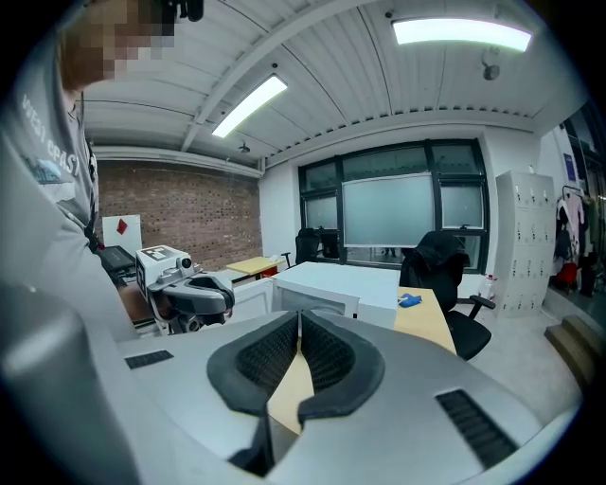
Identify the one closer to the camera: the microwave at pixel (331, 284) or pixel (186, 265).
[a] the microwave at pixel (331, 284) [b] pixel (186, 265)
[b] pixel (186, 265)
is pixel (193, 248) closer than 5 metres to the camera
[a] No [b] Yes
[b] Yes
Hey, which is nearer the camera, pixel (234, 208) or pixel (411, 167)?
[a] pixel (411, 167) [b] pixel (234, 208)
[a] pixel (411, 167)
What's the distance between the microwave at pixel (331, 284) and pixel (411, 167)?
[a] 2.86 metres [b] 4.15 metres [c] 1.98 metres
[a] 2.86 metres
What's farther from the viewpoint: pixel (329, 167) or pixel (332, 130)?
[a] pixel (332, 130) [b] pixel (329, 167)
[b] pixel (329, 167)
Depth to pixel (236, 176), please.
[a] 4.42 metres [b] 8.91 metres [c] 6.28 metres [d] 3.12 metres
[d] 3.12 metres
